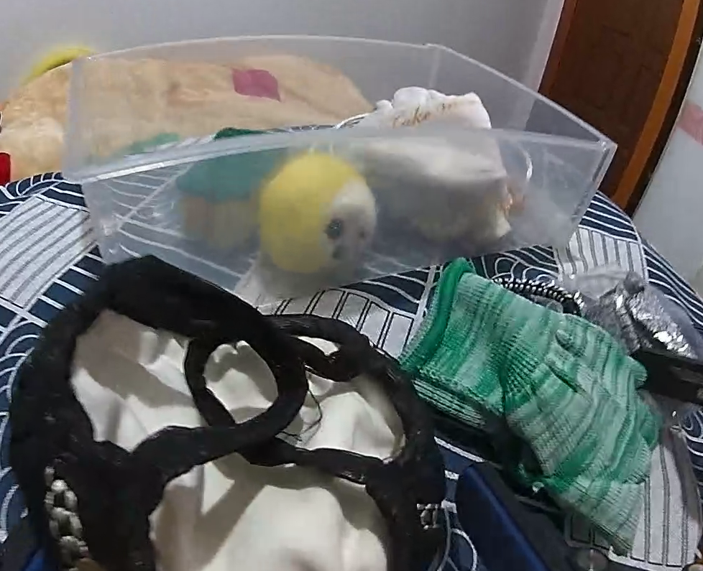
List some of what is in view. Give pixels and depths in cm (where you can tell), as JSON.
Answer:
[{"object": "yellow plush toy", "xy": [320, 219], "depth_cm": 15.3}, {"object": "clear plastic box", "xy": [536, 167]}, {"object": "green knit glove", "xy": [566, 398], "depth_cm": 12.1}, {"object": "beige plush", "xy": [169, 88], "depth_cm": 23.1}]

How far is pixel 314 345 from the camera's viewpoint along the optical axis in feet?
0.433

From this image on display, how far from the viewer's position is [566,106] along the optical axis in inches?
76.94

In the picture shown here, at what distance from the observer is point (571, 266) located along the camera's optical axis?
9.55 inches

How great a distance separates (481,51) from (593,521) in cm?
222.1

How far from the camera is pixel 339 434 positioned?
110 mm

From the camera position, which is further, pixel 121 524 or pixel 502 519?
pixel 502 519

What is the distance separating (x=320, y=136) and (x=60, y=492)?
0.114 meters

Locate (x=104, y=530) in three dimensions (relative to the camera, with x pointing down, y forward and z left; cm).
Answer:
(4.2, 6.0, 4.2)

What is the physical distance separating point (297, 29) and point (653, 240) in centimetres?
138.7

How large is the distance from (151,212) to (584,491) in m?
0.152

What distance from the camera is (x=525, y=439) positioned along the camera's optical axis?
0.120 metres

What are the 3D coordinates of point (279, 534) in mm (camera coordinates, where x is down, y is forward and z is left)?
(57, 88, 15)

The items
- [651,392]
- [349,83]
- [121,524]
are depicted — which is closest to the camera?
[121,524]

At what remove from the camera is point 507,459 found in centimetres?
13.2

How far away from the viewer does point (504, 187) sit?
0.624ft

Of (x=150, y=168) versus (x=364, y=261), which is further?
(x=364, y=261)

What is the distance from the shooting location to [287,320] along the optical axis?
0.138 m
